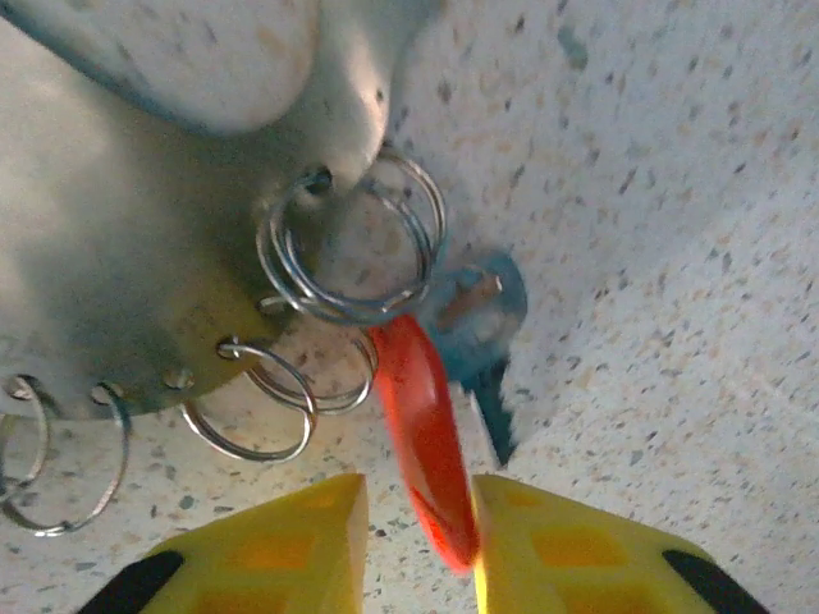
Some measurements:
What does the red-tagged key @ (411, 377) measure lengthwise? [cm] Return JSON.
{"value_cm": 4.7}
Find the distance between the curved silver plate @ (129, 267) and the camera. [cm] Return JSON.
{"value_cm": 7.0}
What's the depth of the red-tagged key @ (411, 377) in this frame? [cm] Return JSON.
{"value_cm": 8.4}
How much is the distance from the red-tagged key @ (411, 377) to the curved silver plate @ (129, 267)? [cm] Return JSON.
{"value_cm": 4.5}
